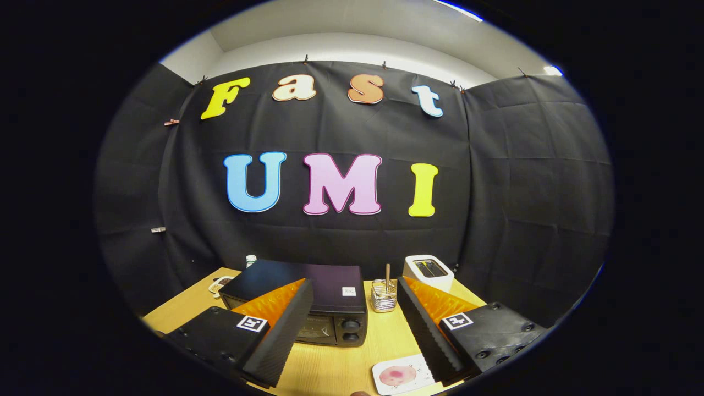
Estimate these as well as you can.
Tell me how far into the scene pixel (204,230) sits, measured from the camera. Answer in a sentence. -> I'd estimate 69.0 cm.
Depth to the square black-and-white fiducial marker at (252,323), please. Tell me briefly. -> Close to 5.9 cm.
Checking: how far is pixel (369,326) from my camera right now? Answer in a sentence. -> It's 40.5 cm away.
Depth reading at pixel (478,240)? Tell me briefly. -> 88.2 cm, roughly.
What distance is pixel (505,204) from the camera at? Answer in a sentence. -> It's about 73.7 cm away.
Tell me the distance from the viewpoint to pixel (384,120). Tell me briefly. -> 82.9 cm, roughly.
